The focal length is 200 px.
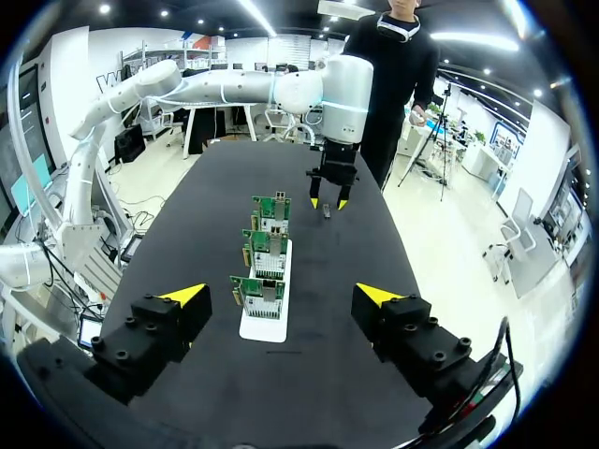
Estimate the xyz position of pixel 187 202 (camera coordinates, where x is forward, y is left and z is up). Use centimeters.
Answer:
(52.5, 29.5, 4.7)

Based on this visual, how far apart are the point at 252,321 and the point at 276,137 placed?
2575 mm

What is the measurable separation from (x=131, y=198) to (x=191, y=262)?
206.3 centimetres

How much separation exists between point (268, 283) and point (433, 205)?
2.462m

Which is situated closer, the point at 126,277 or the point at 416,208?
the point at 126,277

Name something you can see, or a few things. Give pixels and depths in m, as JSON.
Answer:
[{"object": "cards", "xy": [265, 253], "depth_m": 0.297}, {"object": "module", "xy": [325, 211], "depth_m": 0.516}]

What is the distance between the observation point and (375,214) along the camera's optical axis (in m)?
0.518

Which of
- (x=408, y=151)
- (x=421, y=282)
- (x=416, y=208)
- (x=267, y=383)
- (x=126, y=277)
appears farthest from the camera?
(x=408, y=151)

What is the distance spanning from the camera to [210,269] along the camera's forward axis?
1.240 feet

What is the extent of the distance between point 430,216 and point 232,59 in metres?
5.560

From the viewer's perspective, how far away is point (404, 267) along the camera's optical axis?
395mm

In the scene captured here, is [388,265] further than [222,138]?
No

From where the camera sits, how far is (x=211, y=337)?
0.279m

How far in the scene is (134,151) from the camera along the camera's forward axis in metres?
2.357

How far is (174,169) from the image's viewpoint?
210.2 cm

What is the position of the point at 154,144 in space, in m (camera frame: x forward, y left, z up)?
(2.701, 2.329, 1.293)

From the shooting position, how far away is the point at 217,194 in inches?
21.92

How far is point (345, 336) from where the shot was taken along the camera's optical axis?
291 millimetres
